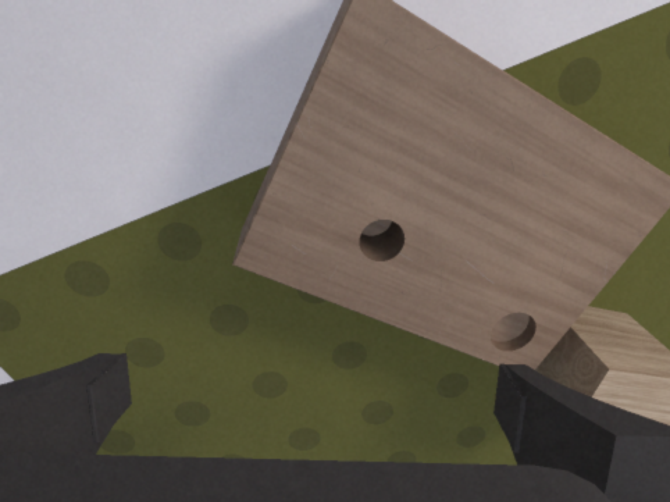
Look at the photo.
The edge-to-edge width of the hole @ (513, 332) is 0.8 inches.
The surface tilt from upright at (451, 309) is 90°.
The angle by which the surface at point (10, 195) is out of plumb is 90°.
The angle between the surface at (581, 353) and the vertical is 0°.
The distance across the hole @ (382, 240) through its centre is 0.6 inches.
